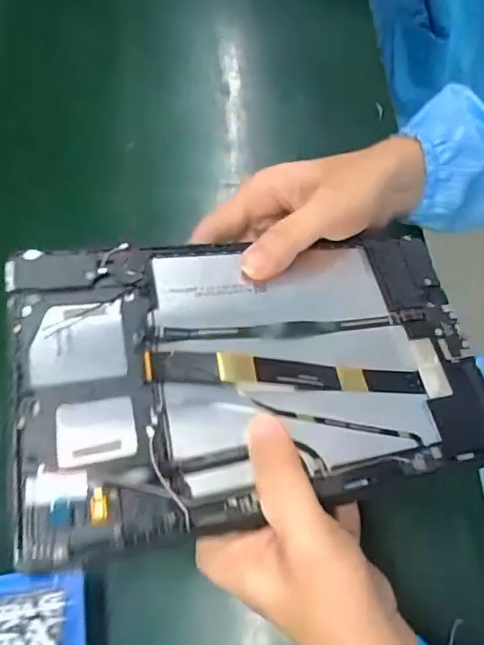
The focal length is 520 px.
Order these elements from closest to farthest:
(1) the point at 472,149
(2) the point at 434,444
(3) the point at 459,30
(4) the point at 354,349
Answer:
(2) the point at 434,444
(4) the point at 354,349
(1) the point at 472,149
(3) the point at 459,30

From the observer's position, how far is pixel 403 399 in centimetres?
27.2

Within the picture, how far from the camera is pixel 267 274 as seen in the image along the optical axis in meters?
0.294

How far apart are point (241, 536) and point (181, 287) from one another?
0.427 ft

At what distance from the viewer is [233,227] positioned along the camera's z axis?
0.324m

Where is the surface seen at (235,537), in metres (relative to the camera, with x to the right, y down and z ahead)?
(0.000, 0.099, 0.241)

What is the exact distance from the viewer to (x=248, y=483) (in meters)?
0.236

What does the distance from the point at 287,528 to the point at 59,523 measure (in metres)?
0.091

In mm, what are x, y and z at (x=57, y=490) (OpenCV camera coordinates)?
(-72, 69, 225)

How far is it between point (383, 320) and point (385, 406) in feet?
0.180

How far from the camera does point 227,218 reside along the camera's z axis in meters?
0.322

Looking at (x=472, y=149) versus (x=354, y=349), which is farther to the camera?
(x=472, y=149)

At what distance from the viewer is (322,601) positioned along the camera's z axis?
0.216 metres

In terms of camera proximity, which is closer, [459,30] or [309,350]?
[309,350]

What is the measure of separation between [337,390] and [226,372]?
2.35 inches

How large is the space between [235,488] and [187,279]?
0.116 m

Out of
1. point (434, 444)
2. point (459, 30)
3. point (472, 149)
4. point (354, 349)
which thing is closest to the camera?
point (434, 444)

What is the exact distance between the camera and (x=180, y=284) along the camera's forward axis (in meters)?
0.288

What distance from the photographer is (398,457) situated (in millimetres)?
251

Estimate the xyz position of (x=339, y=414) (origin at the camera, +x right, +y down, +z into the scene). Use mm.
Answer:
(52, 48, 263)

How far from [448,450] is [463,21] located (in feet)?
2.661

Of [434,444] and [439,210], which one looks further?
[439,210]

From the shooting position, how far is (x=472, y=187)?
14.03 inches
